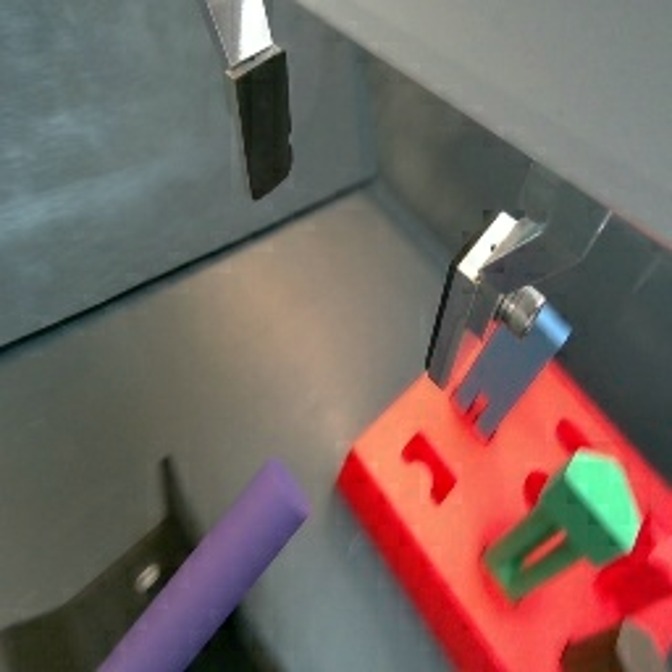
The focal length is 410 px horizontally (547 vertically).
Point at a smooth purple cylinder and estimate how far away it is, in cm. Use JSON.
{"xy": [224, 565], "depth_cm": 20.9}
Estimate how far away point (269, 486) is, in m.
0.213
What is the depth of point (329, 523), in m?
0.332
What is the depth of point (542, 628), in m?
0.282
